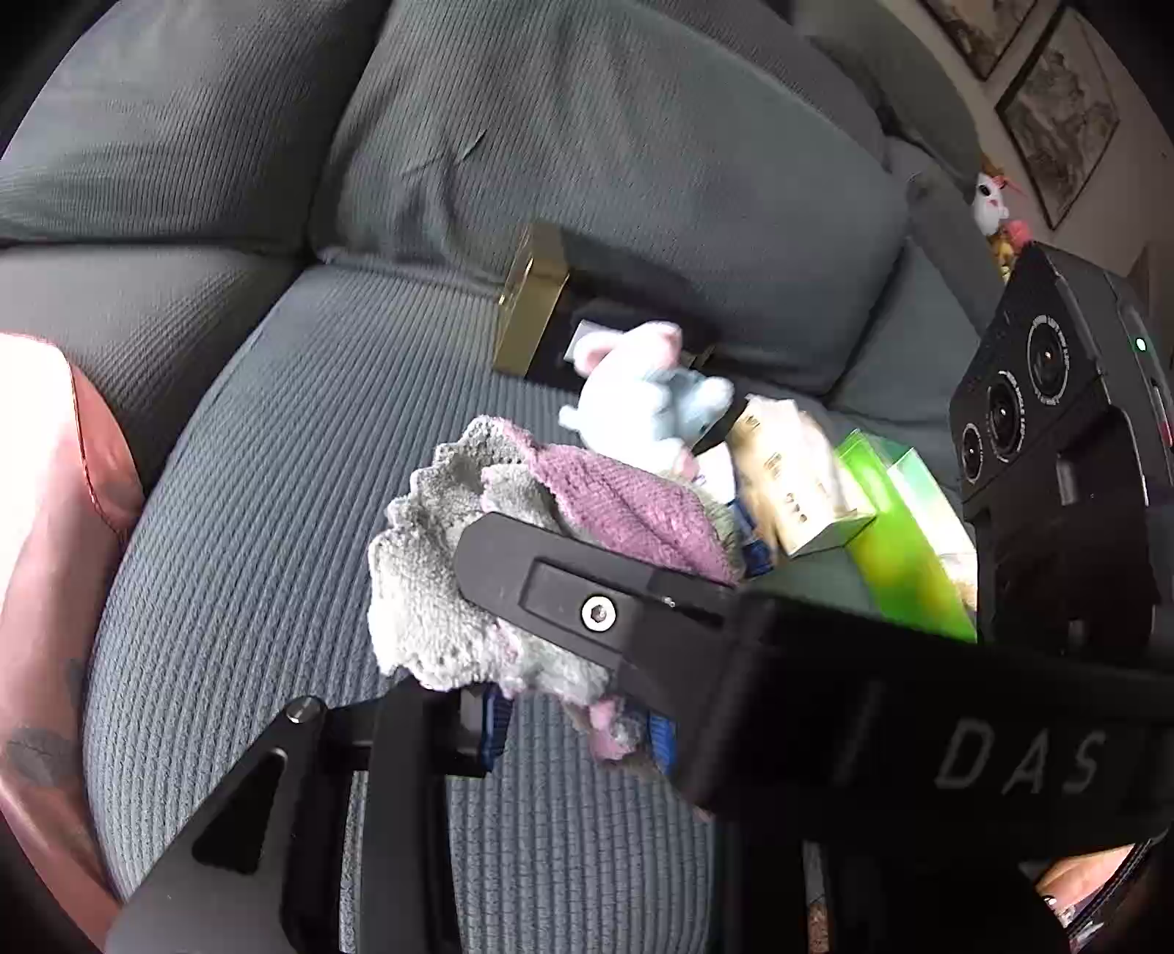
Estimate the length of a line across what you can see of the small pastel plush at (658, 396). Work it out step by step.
Real size ≈ 10.1 cm
Edges: (575, 365), (716, 419)
Apparent size = √((716 − 575)² + (419 − 365)²) = 151 px
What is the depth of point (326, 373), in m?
0.257
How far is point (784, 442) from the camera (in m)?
0.325
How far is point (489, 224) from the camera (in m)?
0.350
